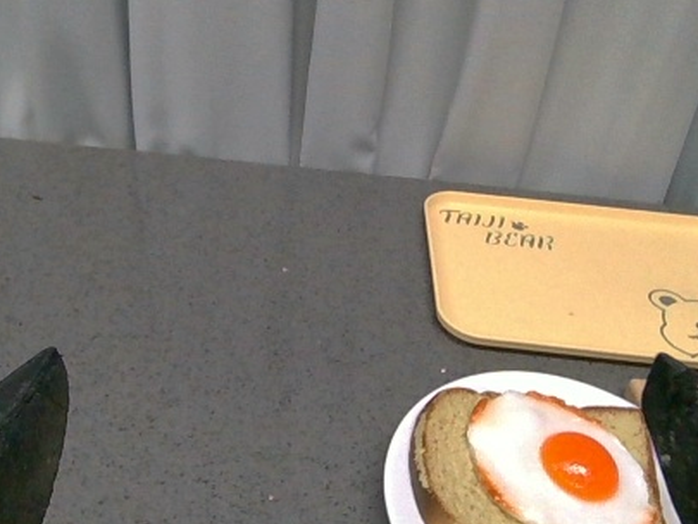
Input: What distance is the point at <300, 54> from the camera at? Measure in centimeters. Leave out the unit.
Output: 69.7
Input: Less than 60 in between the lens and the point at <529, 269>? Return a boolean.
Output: true
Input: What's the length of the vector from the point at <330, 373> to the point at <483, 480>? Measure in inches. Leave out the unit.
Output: 6.3
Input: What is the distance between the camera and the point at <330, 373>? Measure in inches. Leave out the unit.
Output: 19.6
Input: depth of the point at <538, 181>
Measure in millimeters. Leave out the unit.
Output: 760
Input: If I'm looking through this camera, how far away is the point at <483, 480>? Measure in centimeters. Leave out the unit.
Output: 36.5
